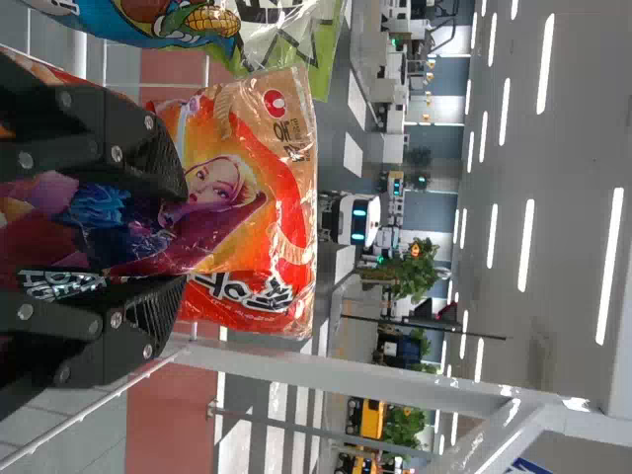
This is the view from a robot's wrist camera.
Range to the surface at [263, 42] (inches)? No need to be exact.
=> That's 8 inches.
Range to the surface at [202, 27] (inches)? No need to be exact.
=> That's 8 inches.
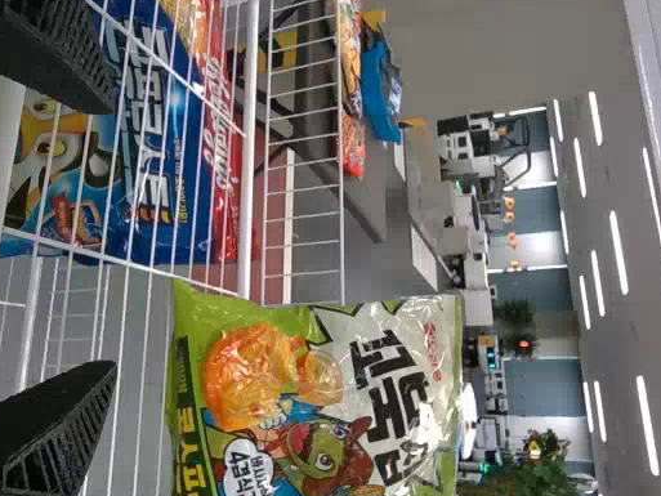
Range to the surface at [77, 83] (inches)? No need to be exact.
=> That's 5 inches.
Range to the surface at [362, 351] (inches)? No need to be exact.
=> That's 14 inches.
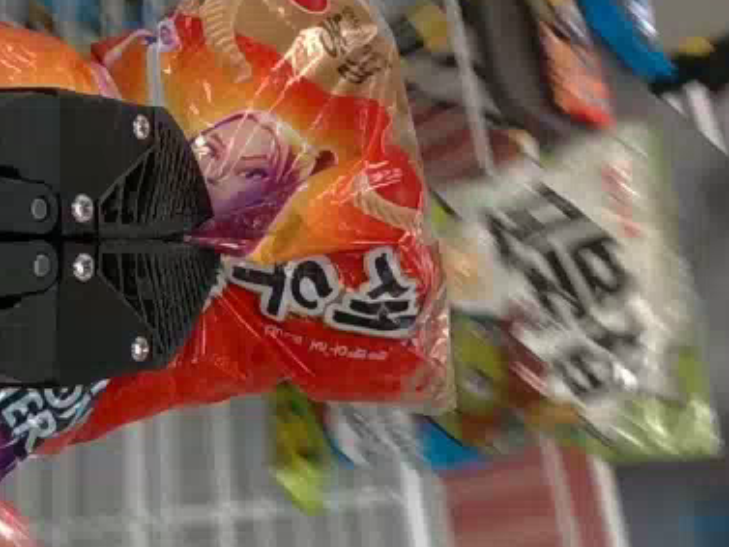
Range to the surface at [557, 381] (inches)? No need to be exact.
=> That's 13 inches.
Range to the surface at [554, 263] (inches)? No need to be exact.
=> That's 13 inches.
